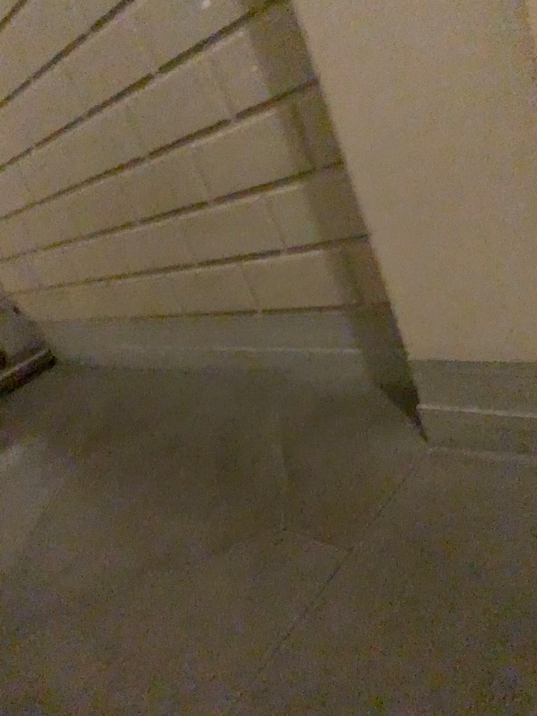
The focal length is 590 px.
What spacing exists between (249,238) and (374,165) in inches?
42.3

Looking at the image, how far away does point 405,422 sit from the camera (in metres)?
2.23

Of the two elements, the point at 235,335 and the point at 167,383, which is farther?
the point at 167,383

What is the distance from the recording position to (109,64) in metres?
2.58

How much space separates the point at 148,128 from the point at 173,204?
0.36 m

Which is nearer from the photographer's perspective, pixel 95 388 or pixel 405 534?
pixel 405 534

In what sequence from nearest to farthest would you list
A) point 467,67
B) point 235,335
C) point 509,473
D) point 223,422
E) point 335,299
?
point 467,67, point 509,473, point 335,299, point 223,422, point 235,335

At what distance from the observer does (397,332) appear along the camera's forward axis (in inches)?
77.0

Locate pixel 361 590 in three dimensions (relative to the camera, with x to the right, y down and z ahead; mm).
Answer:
(251, 642, 1588)

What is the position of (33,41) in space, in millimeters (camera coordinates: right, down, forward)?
(-1125, -1486, 2861)

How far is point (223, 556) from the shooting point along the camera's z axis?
1.94 meters

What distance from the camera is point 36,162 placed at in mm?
3455

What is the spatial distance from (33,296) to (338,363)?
9.22 feet

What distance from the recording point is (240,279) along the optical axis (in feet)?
9.28

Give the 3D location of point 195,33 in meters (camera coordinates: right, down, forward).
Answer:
(-0.26, -1.17, 2.19)

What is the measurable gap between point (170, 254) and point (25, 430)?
1.63 m

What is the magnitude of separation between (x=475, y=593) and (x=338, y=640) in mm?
356

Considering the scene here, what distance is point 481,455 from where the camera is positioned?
1.86 m

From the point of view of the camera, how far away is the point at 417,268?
1.70 meters

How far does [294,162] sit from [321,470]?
115 centimetres

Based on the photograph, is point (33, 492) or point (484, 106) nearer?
point (484, 106)

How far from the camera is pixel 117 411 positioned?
3498 millimetres

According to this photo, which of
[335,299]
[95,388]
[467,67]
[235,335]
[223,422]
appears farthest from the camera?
[95,388]
